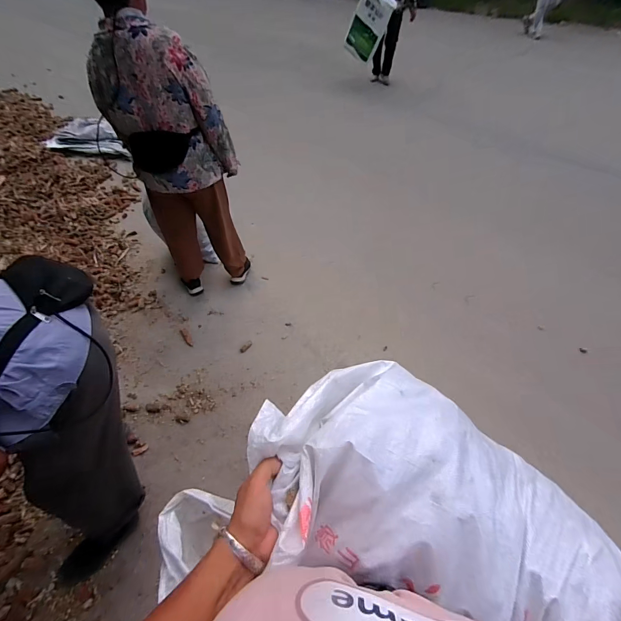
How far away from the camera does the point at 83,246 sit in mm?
2182

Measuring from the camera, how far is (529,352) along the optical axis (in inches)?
75.16

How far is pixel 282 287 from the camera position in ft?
6.755

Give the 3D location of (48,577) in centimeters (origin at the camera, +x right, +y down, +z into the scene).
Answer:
(-87.5, 88.7, 112.1)

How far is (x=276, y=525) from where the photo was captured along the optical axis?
1.340ft

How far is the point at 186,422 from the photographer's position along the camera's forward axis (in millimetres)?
1477

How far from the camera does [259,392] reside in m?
1.593

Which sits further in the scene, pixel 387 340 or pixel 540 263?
pixel 540 263

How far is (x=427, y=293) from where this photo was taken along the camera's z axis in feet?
7.516

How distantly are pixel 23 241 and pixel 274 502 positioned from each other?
256.3 cm

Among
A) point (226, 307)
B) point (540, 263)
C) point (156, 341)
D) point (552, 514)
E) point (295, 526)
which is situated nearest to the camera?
point (295, 526)

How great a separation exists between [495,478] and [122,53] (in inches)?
61.45

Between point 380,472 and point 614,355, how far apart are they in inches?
71.13

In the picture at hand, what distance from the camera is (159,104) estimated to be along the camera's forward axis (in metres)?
1.216

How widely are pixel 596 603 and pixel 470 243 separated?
2.125 meters

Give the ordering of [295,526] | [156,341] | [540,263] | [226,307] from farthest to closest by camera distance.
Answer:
[540,263] → [226,307] → [156,341] → [295,526]

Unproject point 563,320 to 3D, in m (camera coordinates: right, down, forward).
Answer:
(1.326, 0.049, 1.850)

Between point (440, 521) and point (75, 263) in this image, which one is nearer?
point (440, 521)

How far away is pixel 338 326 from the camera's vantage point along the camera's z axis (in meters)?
1.870

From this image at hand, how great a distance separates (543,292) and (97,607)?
2466mm

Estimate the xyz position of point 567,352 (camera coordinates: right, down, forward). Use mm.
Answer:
(1340, 216, 1843)

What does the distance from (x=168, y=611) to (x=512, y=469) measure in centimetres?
45.7

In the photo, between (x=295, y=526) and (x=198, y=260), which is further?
(x=198, y=260)
